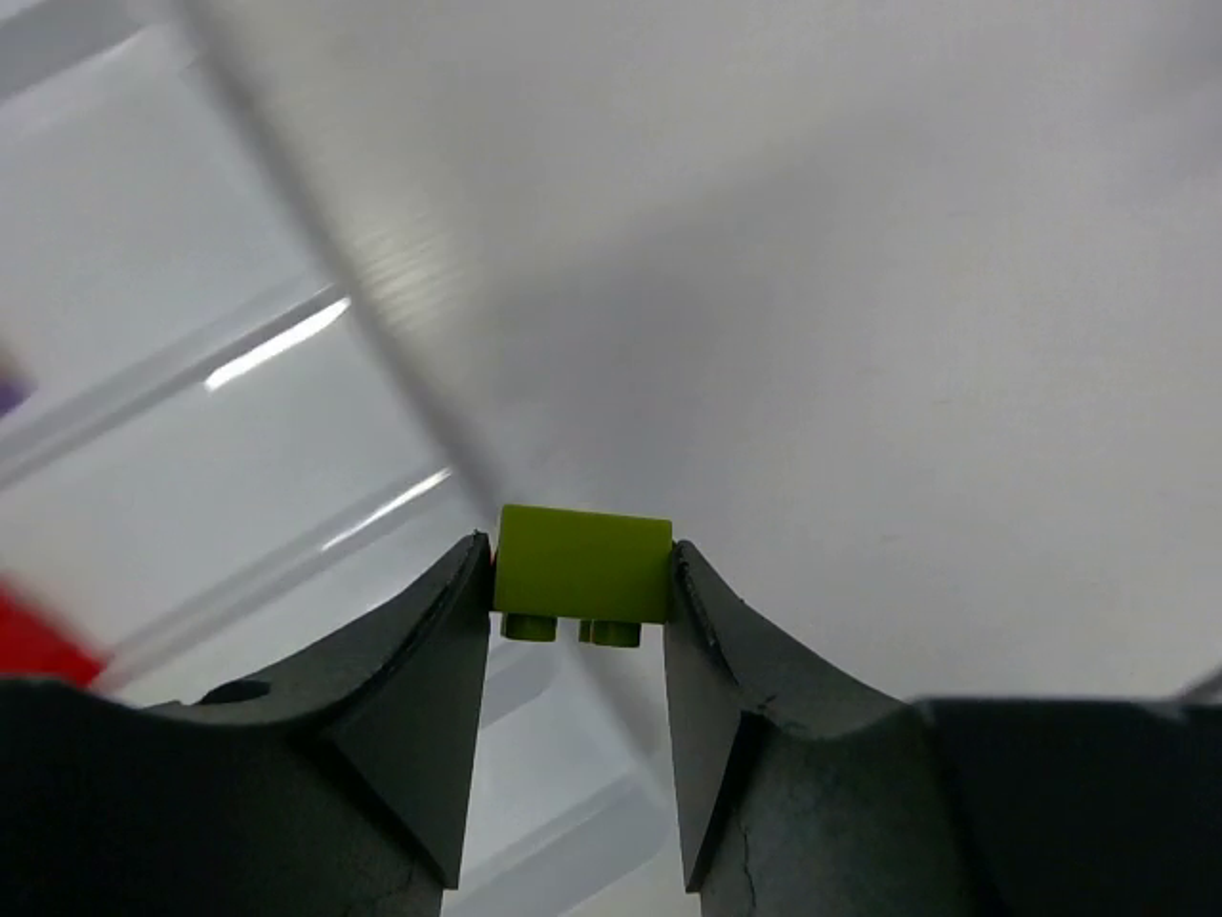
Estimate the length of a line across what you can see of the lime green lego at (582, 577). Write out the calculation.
Physical size ≈ 1.9 cm
Opposite edges: (579, 619), (587, 512)
Size in the image = sqrt((587 - 579)^2 + (619 - 512)^2) = 107 px
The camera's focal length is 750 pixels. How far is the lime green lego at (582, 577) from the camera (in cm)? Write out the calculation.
Distance = focal length * physical size / size in the image = 750 * 1.9 / 107 = 13.3 cm
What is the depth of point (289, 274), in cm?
26.1
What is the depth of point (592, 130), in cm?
27.4
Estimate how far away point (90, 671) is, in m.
0.270
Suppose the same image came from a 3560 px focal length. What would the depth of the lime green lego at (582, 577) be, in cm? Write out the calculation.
Distance = focal length * physical size / size in the image = 3560 * 1.9 / 107 = 63.2 cm
